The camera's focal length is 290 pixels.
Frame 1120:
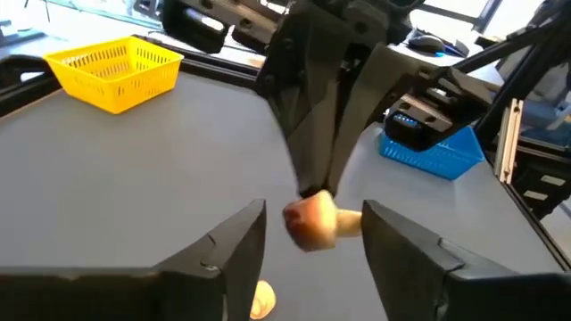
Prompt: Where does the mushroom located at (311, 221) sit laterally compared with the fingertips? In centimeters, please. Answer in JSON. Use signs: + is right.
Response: {"right_cm": -0.2}

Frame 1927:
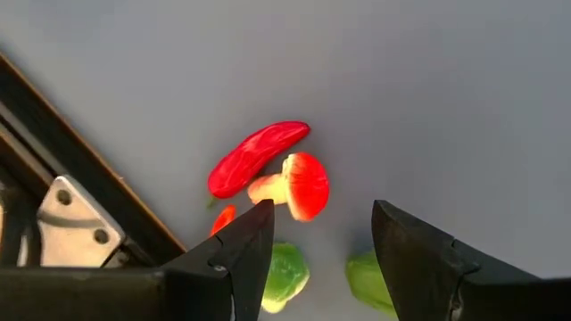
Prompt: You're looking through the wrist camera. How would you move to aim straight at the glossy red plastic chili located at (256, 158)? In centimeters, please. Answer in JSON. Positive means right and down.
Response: {"right_cm": -2.5, "down_cm": -1.1}

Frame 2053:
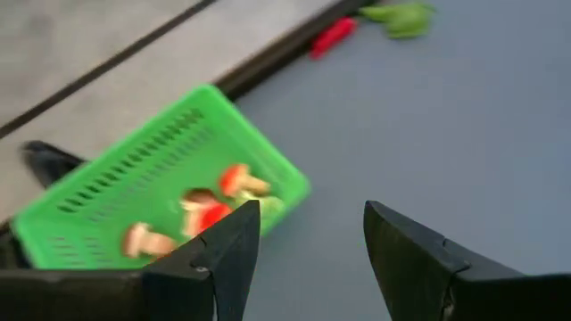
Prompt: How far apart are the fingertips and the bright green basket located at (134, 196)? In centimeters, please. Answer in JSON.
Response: {"answer_cm": 18.4}

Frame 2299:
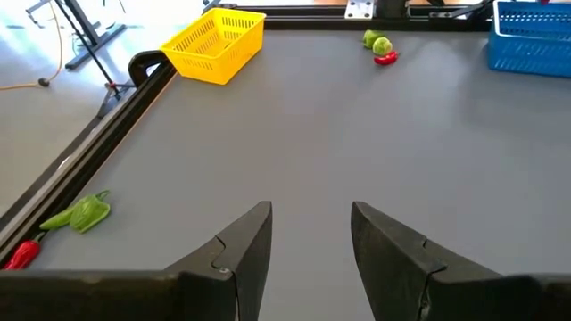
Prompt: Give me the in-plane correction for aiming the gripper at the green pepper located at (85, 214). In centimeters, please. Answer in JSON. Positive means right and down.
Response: {"right_cm": -22.0, "down_cm": 9.5}

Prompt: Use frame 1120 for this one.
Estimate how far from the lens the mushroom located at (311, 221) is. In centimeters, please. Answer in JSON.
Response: {"answer_cm": 10.1}

